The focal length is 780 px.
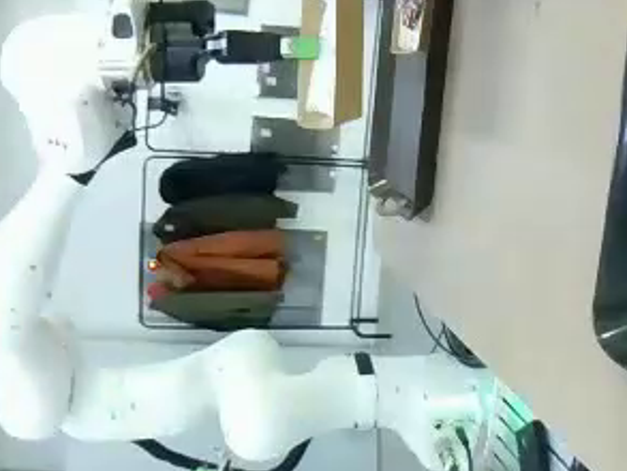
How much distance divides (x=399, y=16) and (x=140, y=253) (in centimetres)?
353.1

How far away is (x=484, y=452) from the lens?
107.7 cm

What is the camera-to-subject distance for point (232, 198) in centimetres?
425.4

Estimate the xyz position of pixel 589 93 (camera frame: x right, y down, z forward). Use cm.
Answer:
(21.3, -11.3, 57.3)

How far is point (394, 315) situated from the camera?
4.360 m

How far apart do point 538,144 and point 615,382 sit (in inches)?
9.47

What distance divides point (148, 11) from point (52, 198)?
250 millimetres

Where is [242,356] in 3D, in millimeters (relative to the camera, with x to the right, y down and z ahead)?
(-103, 171, 1101)

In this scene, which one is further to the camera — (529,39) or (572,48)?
(529,39)

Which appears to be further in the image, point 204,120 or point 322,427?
point 204,120

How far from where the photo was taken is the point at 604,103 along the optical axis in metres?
0.552

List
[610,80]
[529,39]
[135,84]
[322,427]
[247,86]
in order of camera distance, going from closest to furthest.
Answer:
[610,80], [529,39], [135,84], [322,427], [247,86]

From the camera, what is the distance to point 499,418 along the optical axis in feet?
3.442

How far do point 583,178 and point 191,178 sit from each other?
149.74 inches

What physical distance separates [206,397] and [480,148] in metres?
0.537

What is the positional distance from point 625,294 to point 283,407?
0.680 meters

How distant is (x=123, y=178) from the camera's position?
4.305 metres

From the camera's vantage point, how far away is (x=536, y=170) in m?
0.671

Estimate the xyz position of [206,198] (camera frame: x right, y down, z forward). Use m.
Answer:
(-0.597, -0.208, 4.288)

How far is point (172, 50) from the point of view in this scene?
31.01 inches

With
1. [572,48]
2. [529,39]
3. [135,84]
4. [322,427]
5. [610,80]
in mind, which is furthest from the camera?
[322,427]

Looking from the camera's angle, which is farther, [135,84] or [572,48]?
[135,84]

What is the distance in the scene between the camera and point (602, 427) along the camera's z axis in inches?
20.74
